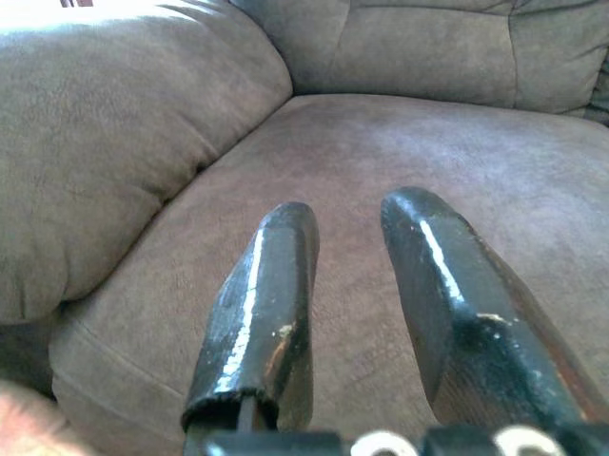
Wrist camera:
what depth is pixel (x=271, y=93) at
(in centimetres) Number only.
54.6
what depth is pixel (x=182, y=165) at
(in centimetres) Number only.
36.1
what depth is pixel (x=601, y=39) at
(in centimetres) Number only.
51.7
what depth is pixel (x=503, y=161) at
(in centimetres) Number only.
36.9
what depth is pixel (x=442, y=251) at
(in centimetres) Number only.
6.6
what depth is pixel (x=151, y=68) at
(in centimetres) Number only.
37.2
